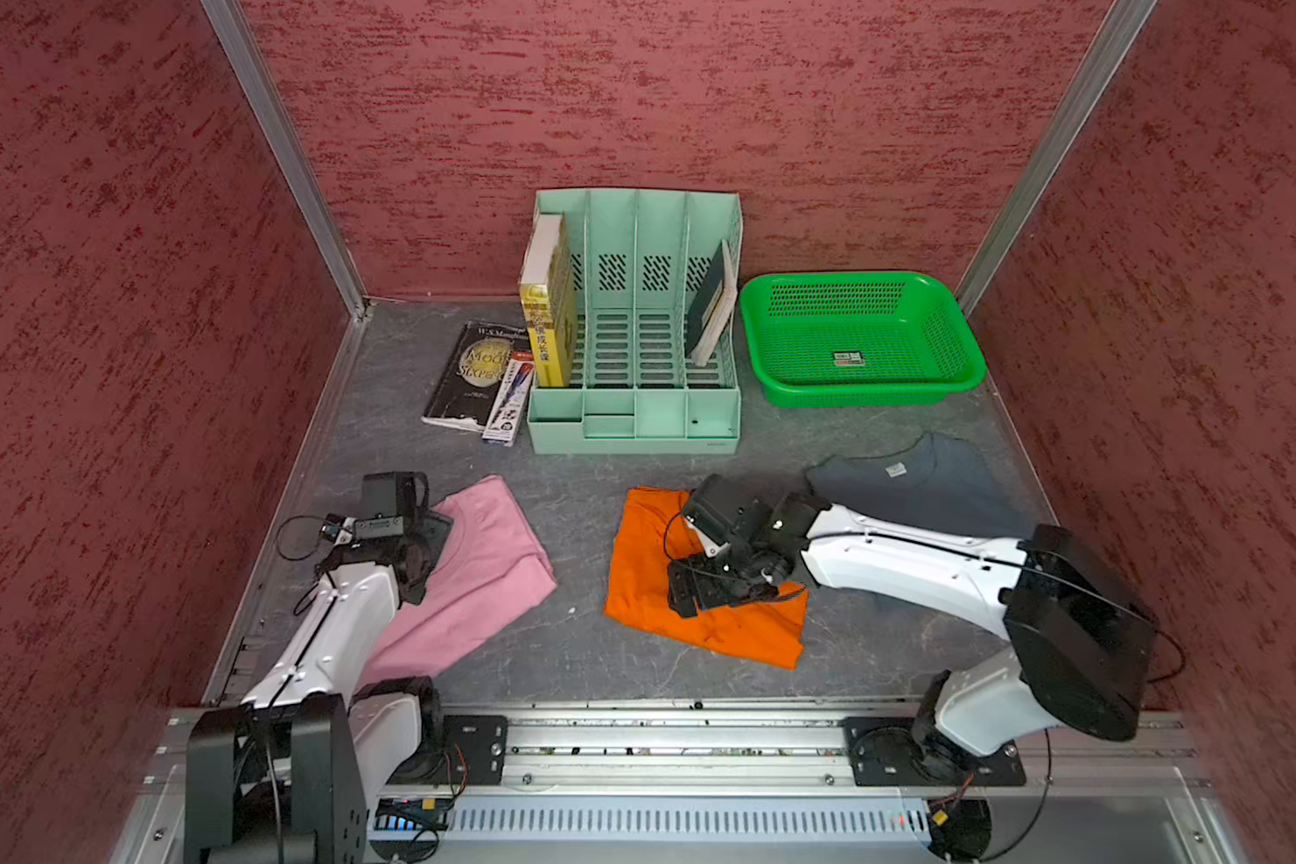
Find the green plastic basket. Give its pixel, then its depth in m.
(815, 340), 1.171 m
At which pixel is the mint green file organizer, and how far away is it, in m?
(657, 304), 1.172 m
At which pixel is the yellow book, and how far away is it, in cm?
(550, 304), 89.7 cm
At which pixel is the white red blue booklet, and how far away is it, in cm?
(511, 396), 104.7 cm
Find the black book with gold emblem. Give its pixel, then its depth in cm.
(464, 393), 106.8 cm
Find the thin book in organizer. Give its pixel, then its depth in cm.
(712, 310), 103.2 cm
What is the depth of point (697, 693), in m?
0.800
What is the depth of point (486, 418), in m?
1.019
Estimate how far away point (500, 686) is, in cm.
80.3
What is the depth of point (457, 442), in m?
1.031
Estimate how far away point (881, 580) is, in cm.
54.4
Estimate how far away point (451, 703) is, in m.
0.792
